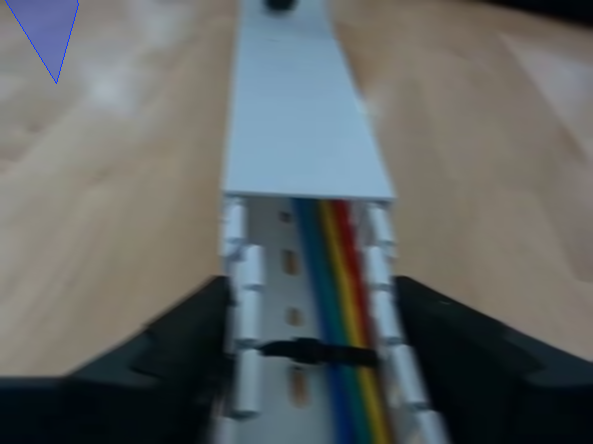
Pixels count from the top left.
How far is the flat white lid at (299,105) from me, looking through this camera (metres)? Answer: 0.154m.
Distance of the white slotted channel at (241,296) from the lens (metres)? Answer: 0.094m.
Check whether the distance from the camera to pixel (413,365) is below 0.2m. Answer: Yes.
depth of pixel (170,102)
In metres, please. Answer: 0.239m.
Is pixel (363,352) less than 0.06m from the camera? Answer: No.
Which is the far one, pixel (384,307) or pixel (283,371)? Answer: Pixel (283,371).
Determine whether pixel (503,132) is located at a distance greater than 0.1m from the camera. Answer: Yes.
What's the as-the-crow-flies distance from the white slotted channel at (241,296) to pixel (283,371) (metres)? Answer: 0.039m.
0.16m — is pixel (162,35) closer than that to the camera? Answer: No.
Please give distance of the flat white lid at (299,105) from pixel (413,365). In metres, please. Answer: 0.104m.
